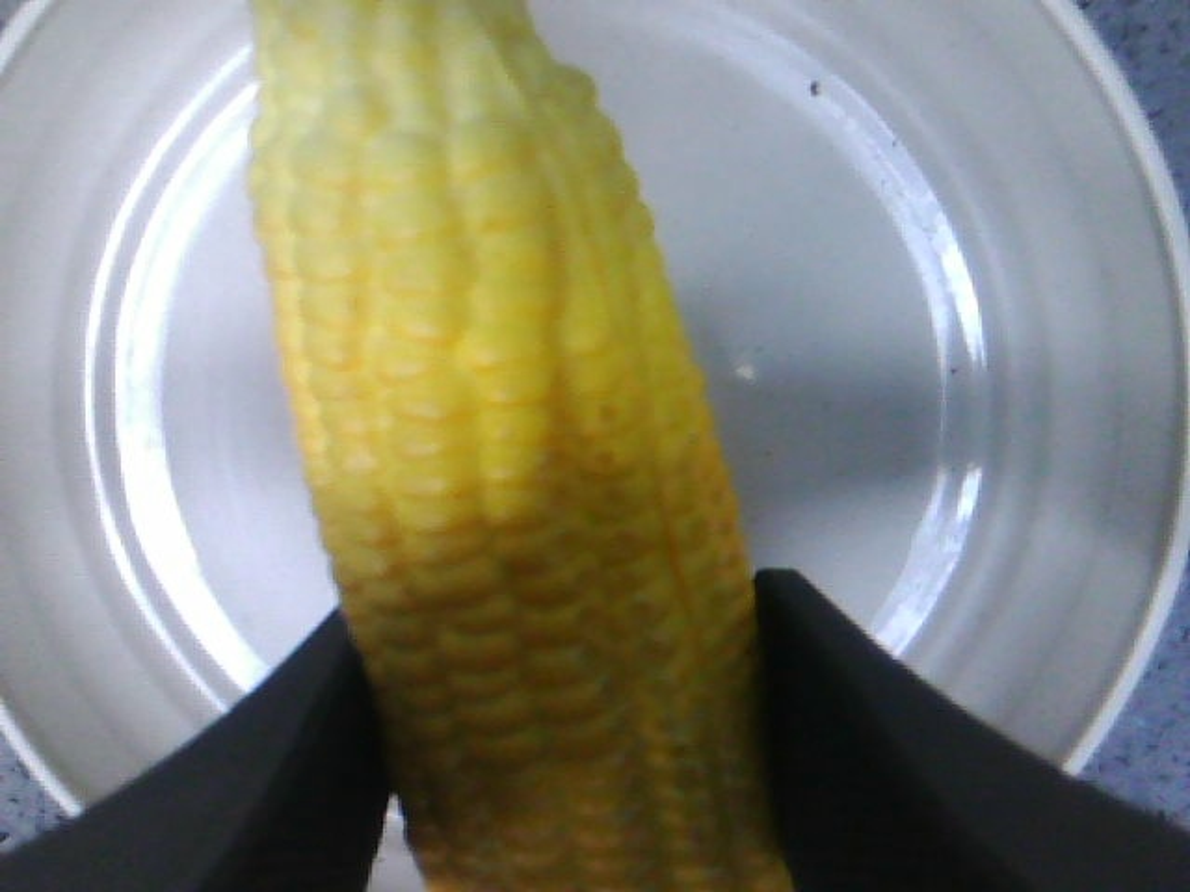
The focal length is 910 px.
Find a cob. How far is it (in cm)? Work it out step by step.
Location: (517, 474)
Edges: (311, 489), (707, 404)
Size in pixels = √((707 − 311)² + (489 − 404)²) = 405 px
Actual size ≈ 4.2 cm
Depth = focal length × actual size ÷ size in pixels = 910 × 4.2 ÷ 405 = 9.4 cm
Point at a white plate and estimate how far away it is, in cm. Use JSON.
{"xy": [923, 231], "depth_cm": 14.8}
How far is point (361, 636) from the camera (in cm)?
9.5
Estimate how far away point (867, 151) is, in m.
0.147
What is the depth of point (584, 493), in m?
0.088
